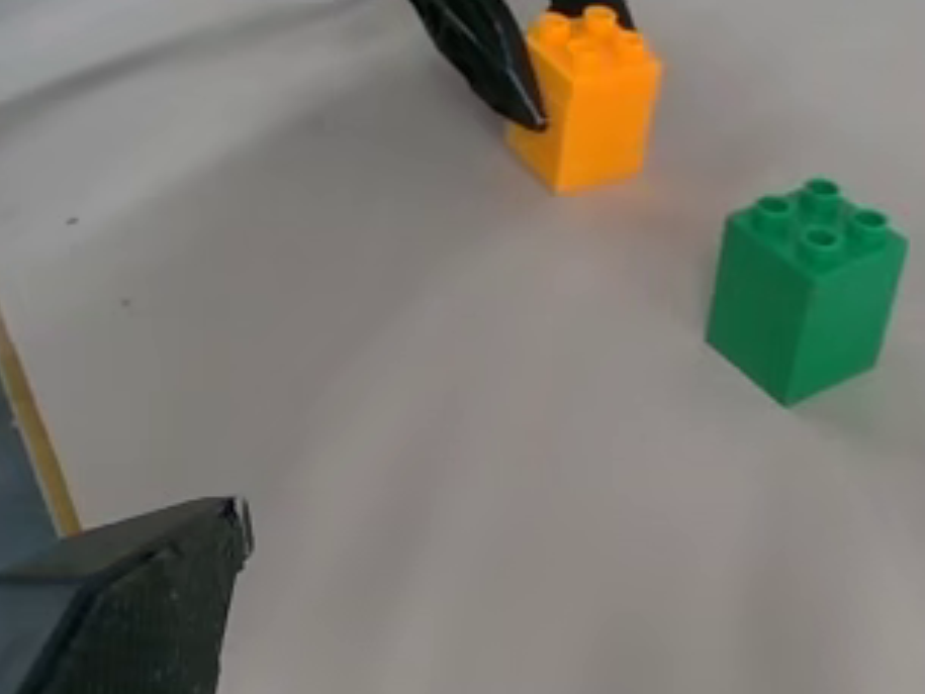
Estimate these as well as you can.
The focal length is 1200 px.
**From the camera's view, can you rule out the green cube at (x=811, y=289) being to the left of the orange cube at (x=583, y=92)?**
yes

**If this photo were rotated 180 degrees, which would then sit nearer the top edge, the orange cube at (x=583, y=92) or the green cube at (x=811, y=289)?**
the green cube

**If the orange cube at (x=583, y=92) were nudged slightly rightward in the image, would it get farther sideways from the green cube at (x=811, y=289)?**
no

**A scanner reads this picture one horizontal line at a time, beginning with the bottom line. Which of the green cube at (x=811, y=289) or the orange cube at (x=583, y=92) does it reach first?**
the green cube

